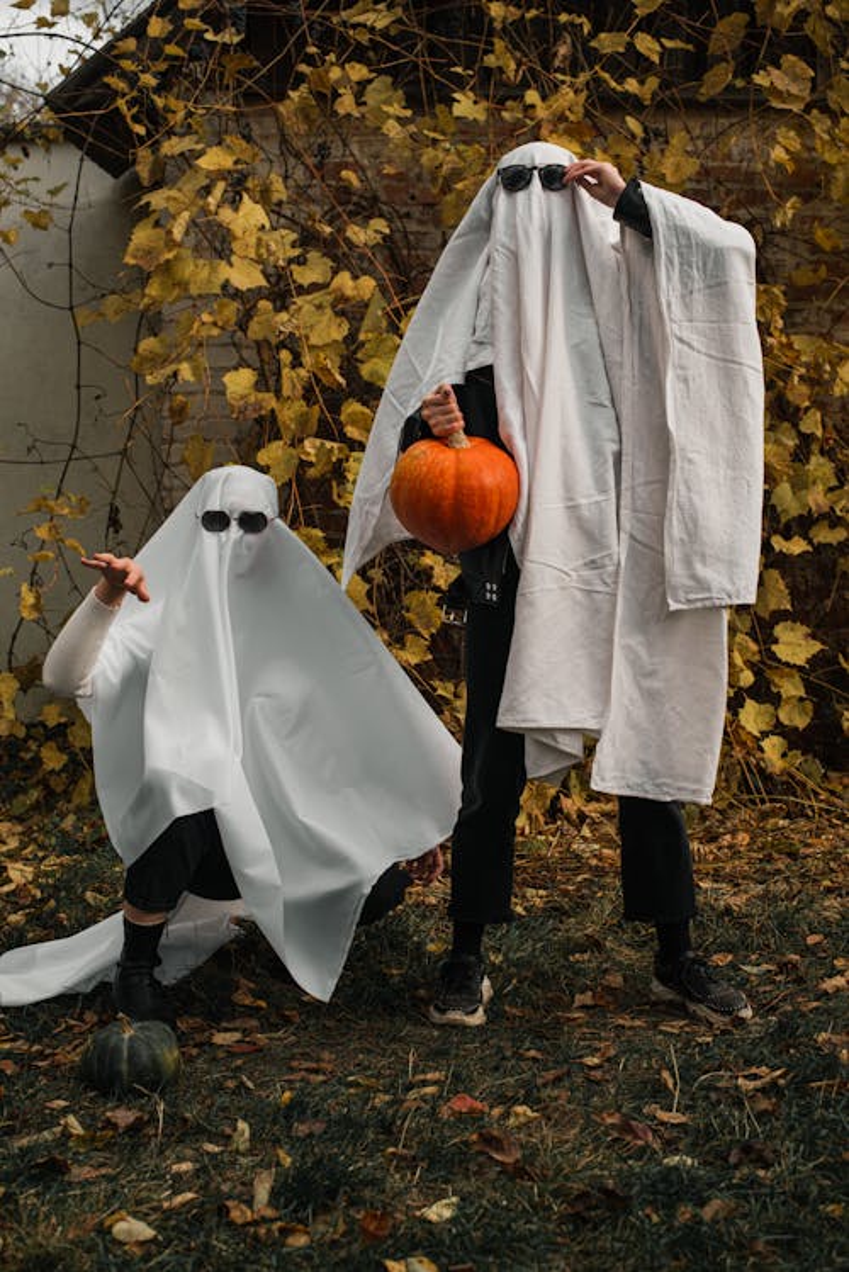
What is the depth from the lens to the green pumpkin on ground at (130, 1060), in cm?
264.6
